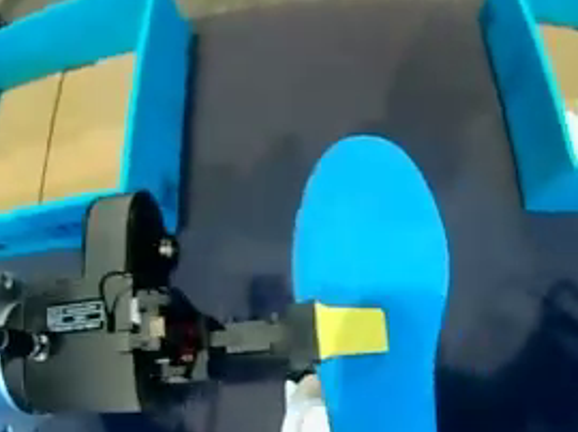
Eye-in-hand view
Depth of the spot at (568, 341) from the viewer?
42.8cm
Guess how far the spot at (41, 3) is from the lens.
188.0cm
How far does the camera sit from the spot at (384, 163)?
27.5cm
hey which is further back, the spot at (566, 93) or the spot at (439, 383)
the spot at (566, 93)
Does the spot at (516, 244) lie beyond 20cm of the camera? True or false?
true
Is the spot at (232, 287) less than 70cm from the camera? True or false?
true
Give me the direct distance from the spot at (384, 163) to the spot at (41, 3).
235.4cm
